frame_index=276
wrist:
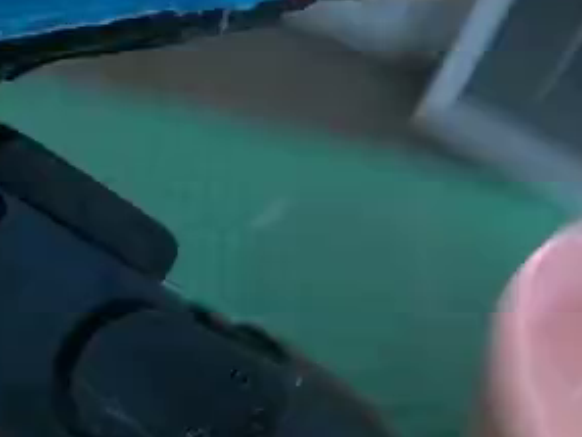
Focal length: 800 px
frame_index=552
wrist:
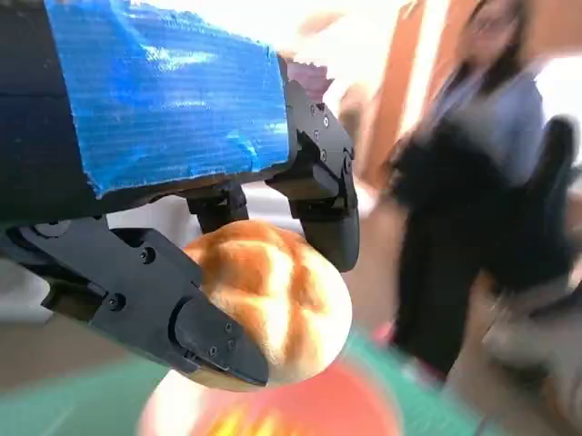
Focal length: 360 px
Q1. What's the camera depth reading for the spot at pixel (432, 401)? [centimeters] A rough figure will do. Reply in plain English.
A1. In this image, the depth of the spot at pixel (432, 401) is roughly 45cm.

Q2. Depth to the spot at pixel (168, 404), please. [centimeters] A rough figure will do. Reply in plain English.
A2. From the lens, the spot at pixel (168, 404) is about 29cm away.

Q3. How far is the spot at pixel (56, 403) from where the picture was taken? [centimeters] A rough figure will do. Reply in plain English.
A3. The picture puts the spot at pixel (56, 403) at a depth of 37cm.

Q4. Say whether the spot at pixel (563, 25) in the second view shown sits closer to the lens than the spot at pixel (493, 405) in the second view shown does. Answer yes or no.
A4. No.

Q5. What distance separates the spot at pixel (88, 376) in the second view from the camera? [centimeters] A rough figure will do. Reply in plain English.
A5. The estimated depth of the spot at pixel (88, 376) in the second view from the camera is 41cm.

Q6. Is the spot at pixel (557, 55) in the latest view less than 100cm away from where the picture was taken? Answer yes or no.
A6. No.

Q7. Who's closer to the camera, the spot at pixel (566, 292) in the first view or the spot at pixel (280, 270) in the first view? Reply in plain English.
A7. Of the spot at pixel (566, 292) in the first view and the spot at pixel (280, 270) in the first view, the lower depth value goes to the spot at pixel (566, 292) in the first view.

